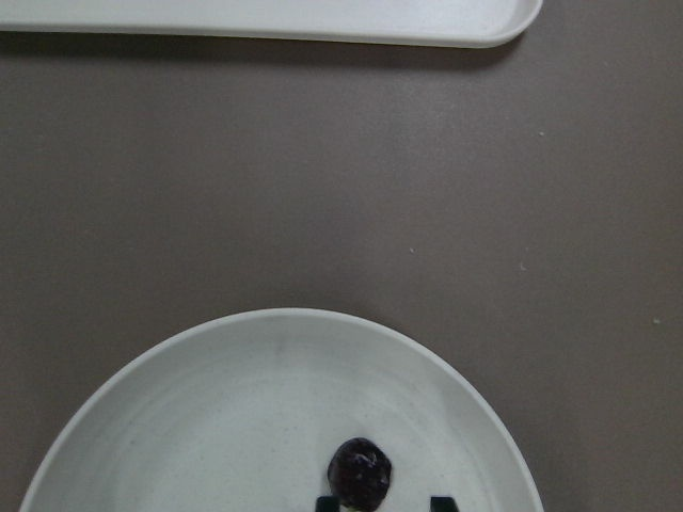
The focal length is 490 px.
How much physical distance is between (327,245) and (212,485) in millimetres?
112

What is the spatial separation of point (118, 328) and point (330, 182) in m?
0.115

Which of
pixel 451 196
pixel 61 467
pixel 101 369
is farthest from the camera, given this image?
pixel 451 196

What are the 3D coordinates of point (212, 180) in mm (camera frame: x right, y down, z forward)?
(-61, -35, 231)

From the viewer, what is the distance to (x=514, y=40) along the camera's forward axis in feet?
0.833

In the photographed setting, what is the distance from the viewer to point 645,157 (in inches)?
9.72

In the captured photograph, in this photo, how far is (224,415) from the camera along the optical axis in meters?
0.207

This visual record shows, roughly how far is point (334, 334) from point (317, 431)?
4.1cm

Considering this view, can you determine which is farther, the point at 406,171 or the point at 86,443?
the point at 406,171

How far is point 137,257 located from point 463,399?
155 mm

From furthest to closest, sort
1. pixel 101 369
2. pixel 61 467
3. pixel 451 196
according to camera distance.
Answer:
pixel 451 196 → pixel 101 369 → pixel 61 467

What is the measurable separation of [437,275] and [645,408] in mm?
112

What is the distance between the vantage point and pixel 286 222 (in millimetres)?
230

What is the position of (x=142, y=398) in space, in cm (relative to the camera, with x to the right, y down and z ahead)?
(-8.0, 5.8, 19.8)

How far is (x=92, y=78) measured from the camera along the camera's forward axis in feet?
0.775

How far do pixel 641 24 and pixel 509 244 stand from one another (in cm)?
14.4

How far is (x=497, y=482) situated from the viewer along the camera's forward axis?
7.66 inches

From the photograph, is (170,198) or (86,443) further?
(170,198)

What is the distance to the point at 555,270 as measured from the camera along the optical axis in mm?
234

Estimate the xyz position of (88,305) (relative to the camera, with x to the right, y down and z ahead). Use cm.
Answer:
(-11.3, 2.3, 21.8)

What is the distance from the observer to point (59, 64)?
23.7 centimetres

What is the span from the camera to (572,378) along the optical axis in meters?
0.226

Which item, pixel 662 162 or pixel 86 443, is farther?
pixel 662 162
